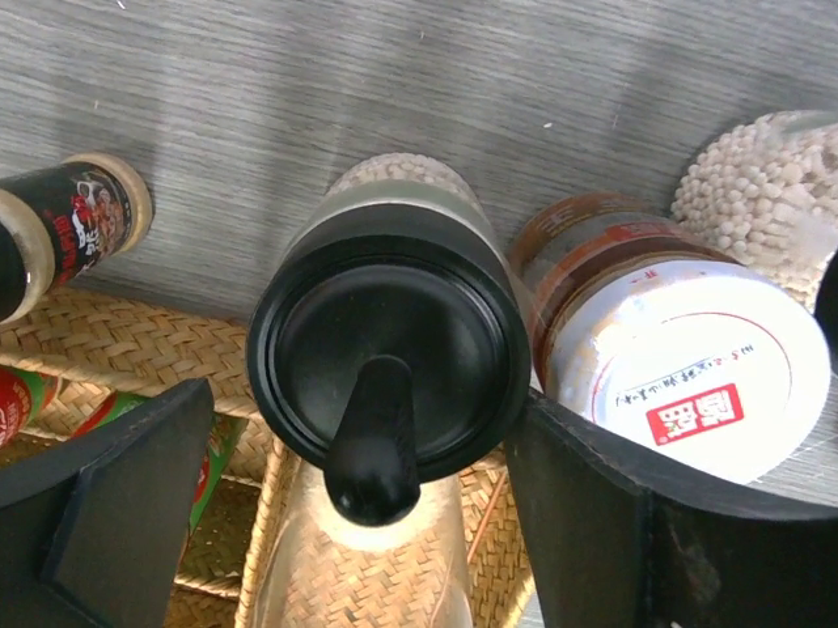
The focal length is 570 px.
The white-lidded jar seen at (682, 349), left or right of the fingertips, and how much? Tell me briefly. It comes to 75 mm to the right.
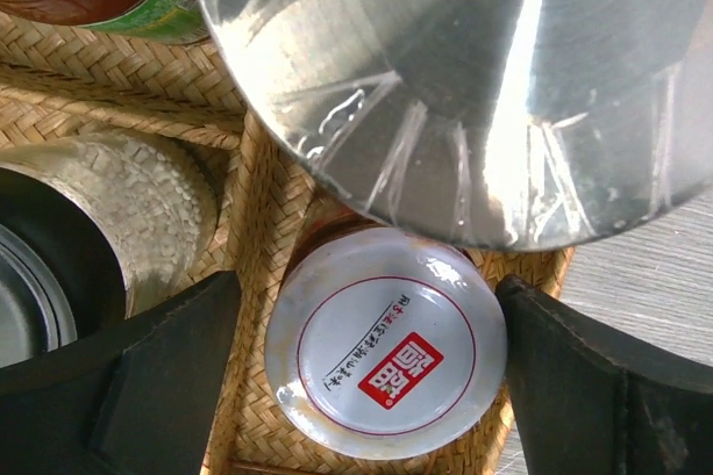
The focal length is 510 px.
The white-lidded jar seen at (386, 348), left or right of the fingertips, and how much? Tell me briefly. It comes to 7 mm to the right.
